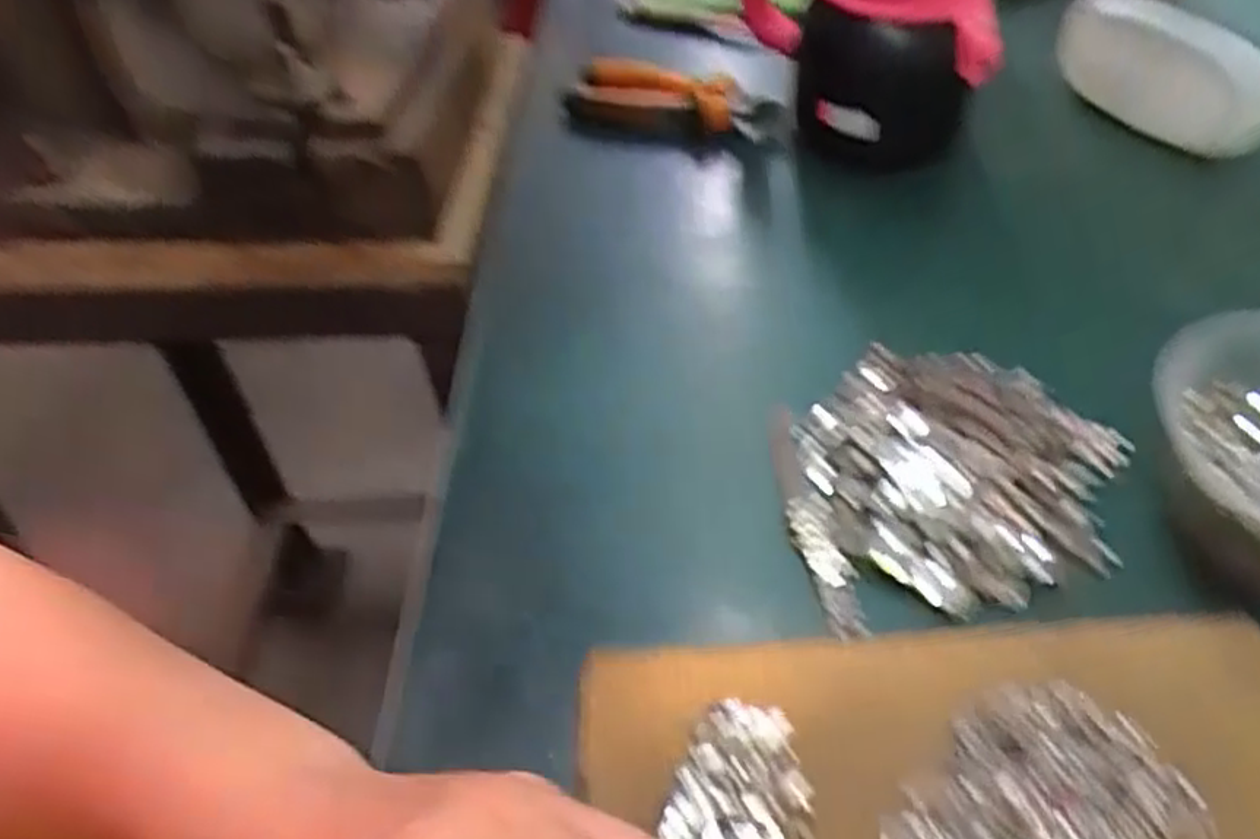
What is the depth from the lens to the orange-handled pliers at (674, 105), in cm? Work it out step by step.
Opposite edges: (567, 88), (783, 122)
Physical size across the view ≈ 15.0 cm
Size in the image = √((783 − 567)² + (122 − 88)²) = 219 px
Focal length ≈ 960 px
Depth = focal length × physical size / size in the image = 960 × 15.0 / 219 = 65.8 cm
